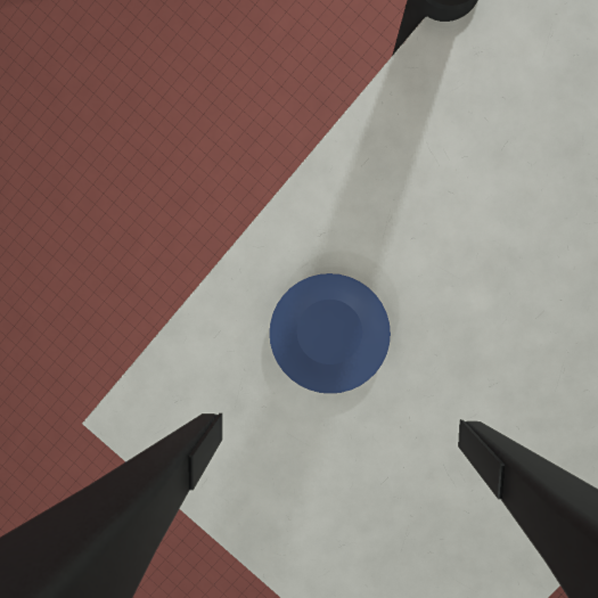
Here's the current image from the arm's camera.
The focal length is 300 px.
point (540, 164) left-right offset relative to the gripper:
27.9 centimetres right
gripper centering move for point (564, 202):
31.1 centimetres right, then 15.6 centimetres up
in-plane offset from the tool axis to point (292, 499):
5.0 centimetres left, then 25.8 centimetres down
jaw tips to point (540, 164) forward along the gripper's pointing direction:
28.2 centimetres
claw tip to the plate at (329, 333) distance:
28.1 centimetres
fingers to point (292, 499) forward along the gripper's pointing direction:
27.8 centimetres
